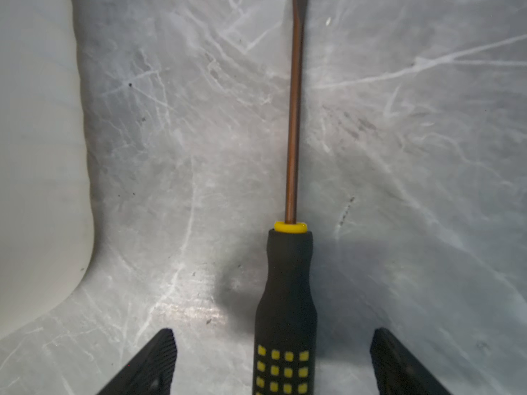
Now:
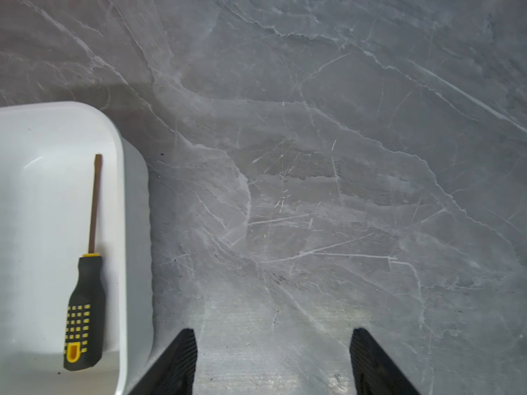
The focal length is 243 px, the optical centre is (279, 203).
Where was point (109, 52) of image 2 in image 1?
out of view
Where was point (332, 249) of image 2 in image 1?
[506, 52]
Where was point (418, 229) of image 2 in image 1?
out of view
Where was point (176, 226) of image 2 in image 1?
[129, 10]
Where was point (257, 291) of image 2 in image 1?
[304, 154]
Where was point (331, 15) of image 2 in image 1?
out of view
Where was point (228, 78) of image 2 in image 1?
out of view
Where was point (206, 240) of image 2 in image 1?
[193, 39]
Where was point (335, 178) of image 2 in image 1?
out of view
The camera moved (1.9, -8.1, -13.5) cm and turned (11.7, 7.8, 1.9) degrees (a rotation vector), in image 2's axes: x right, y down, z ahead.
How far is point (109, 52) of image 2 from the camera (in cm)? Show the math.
Match in image 1: out of view, so can't triangulate
Depth ≈ 27.8 cm
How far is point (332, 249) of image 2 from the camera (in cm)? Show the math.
Match in image 1: (506, 52)
Lens distortion: small, but non-square pixels can throw off triangulation
Depth ≈ 25.0 cm
